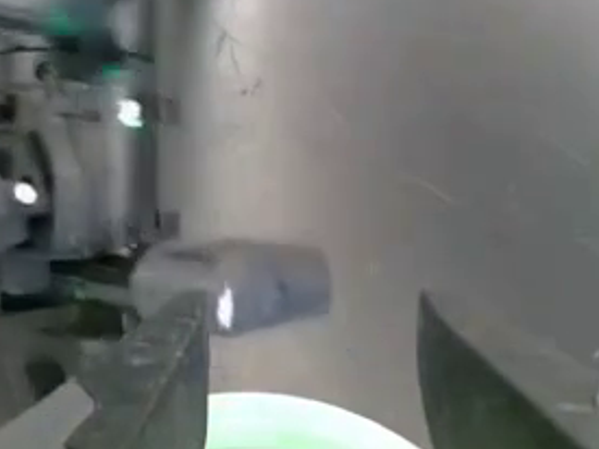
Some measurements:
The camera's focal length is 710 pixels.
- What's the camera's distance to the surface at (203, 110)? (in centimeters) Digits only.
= 43.7
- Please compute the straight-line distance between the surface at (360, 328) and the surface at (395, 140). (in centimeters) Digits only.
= 12.9
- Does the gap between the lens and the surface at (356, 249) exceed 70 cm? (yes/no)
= No.
